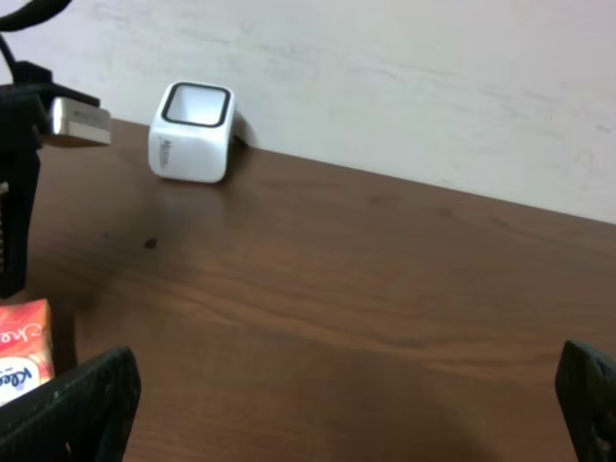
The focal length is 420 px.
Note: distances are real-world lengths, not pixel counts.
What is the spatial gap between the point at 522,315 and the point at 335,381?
0.197m

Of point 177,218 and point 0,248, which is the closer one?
point 0,248

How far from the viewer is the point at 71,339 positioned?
0.969ft

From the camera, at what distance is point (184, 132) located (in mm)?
467

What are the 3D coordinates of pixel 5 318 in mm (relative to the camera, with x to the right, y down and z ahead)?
(-178, 52, 260)

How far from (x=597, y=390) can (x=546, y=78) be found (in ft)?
1.727

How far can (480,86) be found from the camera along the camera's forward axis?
0.509 metres

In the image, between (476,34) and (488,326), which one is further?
(476,34)

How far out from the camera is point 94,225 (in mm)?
409

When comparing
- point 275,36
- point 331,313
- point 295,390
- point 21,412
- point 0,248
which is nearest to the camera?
point 21,412

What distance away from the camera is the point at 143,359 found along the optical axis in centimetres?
28.7

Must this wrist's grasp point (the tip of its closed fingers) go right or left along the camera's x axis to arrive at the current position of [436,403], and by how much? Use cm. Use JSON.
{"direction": "right", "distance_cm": 8.1}

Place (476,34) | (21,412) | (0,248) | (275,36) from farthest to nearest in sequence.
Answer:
(275,36), (476,34), (0,248), (21,412)

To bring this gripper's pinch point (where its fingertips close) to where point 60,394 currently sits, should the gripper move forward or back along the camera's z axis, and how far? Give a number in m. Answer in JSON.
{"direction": "back", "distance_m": 0.021}

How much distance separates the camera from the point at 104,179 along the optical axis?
48.4 cm

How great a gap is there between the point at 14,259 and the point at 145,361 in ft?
0.330

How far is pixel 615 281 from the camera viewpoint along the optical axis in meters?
0.430

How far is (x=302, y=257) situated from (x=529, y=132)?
14.05 inches

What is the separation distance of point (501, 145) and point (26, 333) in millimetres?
541

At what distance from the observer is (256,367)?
0.289m

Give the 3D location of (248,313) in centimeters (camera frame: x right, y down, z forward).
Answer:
(-4.6, 6.5, 33.3)

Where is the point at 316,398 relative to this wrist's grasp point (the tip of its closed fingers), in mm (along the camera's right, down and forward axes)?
(-2, 76, 179)

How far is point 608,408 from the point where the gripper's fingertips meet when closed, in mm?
54

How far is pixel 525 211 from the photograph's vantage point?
0.553 m

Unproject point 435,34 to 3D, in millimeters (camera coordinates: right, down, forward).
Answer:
(155, -239, 491)

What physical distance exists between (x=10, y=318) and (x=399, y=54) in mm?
470

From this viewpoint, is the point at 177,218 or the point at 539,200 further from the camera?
the point at 539,200
